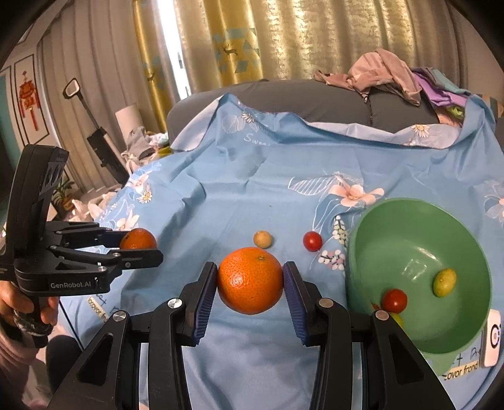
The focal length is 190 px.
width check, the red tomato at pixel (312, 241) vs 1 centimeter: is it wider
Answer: Yes
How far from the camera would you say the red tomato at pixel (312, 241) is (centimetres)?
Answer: 25.4
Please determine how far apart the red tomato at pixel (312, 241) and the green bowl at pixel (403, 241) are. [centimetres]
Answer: 14.1
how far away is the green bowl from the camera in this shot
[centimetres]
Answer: 21.4
